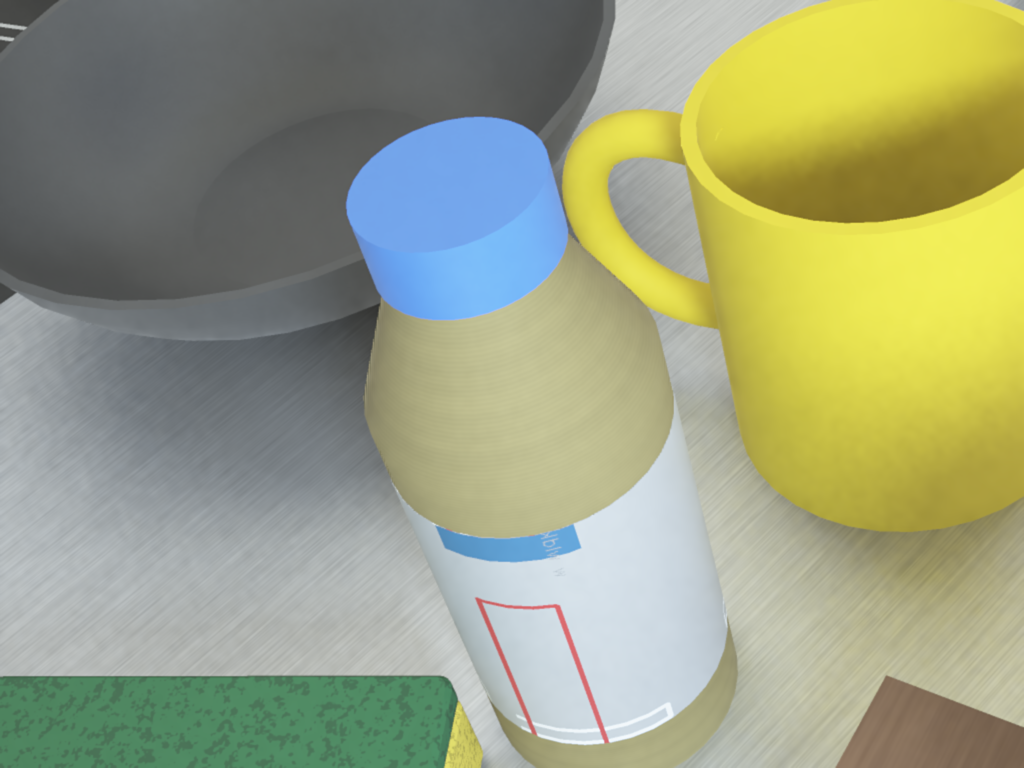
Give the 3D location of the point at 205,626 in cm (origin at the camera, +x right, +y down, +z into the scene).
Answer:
(-6.7, 5.3, 35.1)

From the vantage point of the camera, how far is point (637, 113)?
323 millimetres

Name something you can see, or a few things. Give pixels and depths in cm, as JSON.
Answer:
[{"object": "mug", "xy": [851, 312], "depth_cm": 28.3}, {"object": "bowl", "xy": [248, 144], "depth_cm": 47.1}]

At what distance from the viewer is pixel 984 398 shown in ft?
0.980

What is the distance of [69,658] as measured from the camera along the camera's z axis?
1.162 feet

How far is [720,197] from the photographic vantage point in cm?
28.5

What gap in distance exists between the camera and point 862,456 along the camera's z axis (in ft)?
1.020

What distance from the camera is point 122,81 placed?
18.65 inches

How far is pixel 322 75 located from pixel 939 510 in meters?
0.246

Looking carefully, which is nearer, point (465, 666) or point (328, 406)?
point (465, 666)

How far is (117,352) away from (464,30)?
137 millimetres

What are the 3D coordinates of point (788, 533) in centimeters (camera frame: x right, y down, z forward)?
(5.7, 3.1, 33.1)

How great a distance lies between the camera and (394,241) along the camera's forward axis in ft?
0.732

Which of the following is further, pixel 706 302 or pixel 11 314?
pixel 11 314

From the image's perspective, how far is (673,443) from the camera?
25.8 centimetres

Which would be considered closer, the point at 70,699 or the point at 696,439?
the point at 70,699

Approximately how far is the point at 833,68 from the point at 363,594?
0.486 ft

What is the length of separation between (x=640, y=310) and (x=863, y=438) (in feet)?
0.247
